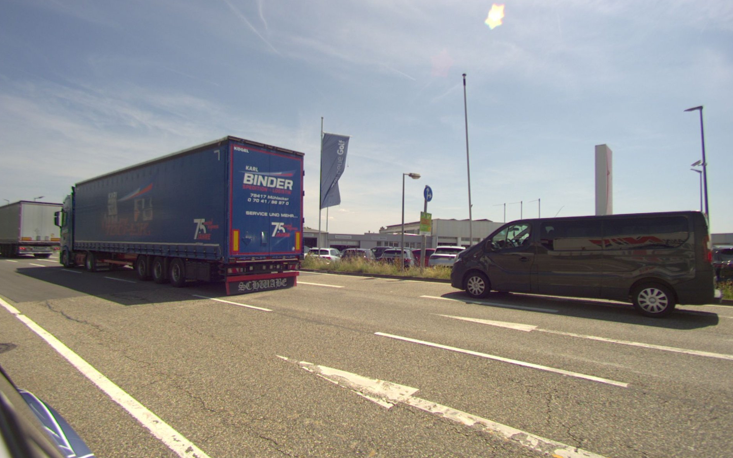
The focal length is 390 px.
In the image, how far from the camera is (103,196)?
15668mm

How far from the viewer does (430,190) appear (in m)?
14.9

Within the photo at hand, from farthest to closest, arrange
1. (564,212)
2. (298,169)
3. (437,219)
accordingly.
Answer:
(437,219), (298,169), (564,212)

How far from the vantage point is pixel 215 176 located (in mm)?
9965

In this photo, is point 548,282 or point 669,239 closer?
point 669,239

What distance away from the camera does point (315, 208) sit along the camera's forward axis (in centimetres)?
1139

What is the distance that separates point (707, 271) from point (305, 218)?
886 centimetres

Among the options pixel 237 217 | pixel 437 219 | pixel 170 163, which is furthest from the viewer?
pixel 437 219

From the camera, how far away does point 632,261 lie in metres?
7.38

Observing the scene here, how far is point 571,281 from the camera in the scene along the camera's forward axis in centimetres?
805

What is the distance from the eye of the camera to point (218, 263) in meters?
10.0

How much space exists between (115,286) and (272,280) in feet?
14.2

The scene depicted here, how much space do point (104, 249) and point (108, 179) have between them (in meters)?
3.24

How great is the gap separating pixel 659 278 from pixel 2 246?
41292 millimetres

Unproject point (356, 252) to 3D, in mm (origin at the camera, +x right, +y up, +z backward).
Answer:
(-431, -996, -16903)

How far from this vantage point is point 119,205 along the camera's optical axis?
14427 mm

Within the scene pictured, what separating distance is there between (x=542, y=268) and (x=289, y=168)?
677 centimetres

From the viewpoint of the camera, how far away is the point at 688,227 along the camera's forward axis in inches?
277

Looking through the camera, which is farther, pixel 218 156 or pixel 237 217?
pixel 218 156

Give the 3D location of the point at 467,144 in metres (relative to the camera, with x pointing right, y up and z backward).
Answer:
(3.81, 3.10, -14.71)

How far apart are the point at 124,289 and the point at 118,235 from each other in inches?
219

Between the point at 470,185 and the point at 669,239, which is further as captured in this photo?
the point at 470,185

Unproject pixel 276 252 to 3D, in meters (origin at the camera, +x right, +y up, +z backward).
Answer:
(-2.37, -0.61, -10.13)
